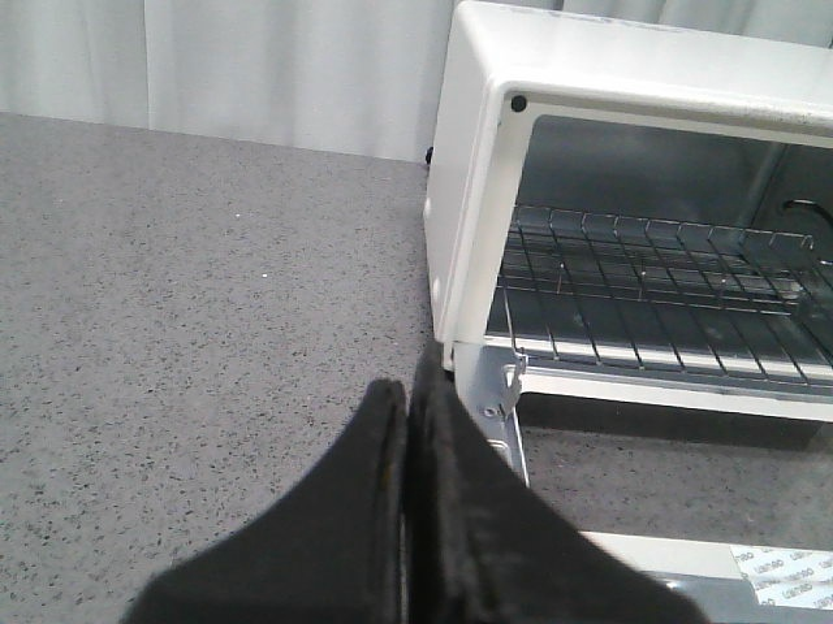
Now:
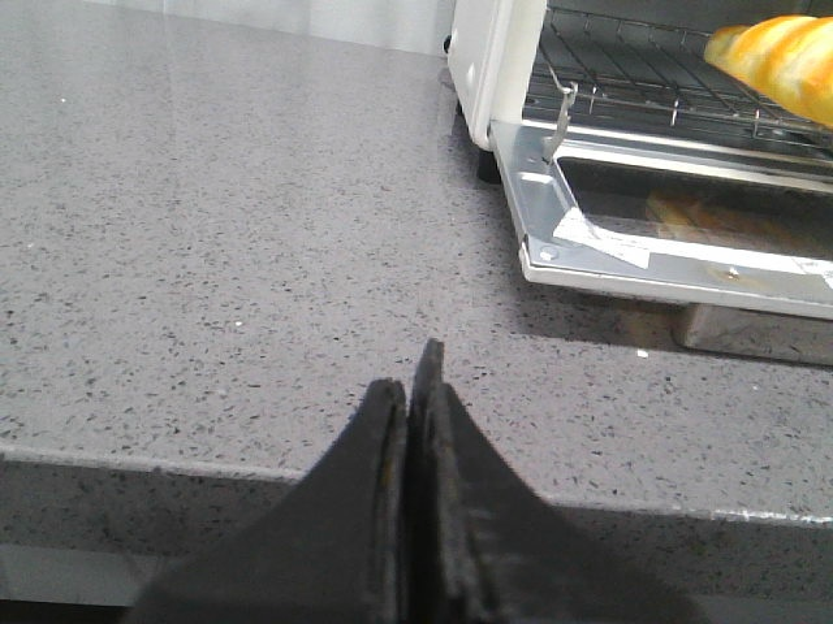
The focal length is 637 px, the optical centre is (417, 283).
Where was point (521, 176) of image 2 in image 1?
hidden
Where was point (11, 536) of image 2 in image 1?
out of view
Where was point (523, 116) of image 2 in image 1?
[487, 330]
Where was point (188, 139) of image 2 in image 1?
[163, 351]
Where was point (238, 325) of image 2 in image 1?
out of view
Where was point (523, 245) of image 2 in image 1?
hidden
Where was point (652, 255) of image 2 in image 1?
hidden
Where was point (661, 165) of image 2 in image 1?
[618, 393]
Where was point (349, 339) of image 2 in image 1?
out of view
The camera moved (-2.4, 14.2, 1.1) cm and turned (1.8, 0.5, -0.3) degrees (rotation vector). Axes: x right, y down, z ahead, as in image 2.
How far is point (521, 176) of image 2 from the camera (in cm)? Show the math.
Same point in image 1: hidden, so can't triangulate
Depth ≈ 30.5 cm
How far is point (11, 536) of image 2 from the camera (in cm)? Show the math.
Same point in image 1: out of view, so can't triangulate
Depth ≈ 18.1 cm
